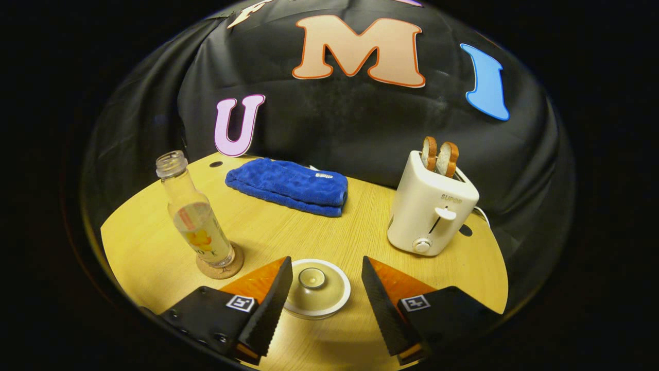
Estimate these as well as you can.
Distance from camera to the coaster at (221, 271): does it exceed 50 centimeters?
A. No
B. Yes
A

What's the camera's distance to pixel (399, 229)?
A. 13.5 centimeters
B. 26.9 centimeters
B

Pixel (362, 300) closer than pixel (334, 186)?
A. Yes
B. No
A

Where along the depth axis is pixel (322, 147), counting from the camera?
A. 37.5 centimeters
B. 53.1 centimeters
B

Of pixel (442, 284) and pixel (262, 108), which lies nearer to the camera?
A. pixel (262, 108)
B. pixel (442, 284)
B

